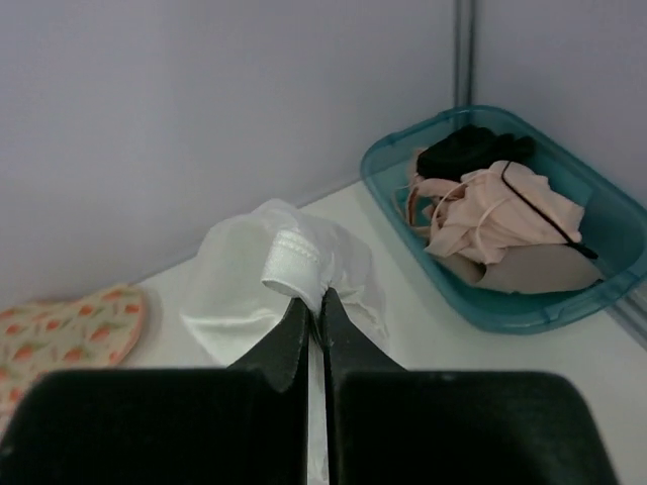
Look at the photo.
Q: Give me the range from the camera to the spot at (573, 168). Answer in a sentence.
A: The depth is 50.8 centimeters.
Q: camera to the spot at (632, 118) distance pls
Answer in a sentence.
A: It's 41.5 centimeters away.
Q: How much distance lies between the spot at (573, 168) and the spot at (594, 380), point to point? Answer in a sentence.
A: The distance is about 26.2 centimeters.
